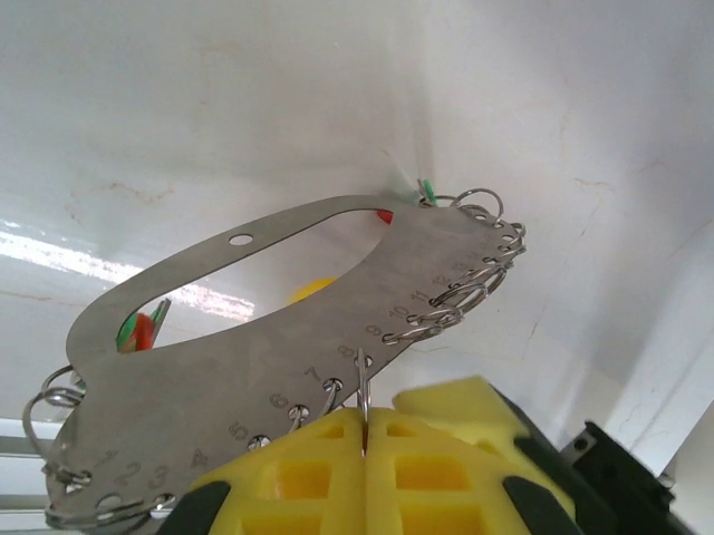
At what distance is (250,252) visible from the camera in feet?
0.636

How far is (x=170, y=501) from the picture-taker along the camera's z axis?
84 millimetres

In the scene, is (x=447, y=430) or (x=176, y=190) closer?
(x=447, y=430)

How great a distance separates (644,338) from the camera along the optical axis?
1.321ft

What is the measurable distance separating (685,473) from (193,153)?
2.522ft

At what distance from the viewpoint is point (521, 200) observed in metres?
0.259

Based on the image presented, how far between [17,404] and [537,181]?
27.8cm

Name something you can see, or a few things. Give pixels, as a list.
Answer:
- keyring (279, 368)

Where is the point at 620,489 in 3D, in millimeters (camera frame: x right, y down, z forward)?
(94, 79, 154)

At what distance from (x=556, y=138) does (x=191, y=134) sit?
200mm

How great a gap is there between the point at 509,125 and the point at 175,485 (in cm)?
22.3

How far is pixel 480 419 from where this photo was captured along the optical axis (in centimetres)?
13.4

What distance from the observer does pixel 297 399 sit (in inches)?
3.93

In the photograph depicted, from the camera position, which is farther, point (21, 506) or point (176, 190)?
point (21, 506)

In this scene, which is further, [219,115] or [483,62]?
[483,62]

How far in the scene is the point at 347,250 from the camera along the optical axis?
217 millimetres

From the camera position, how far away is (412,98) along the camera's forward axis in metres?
0.201

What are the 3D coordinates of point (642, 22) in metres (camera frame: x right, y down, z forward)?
(0.163, -0.140, 0.249)
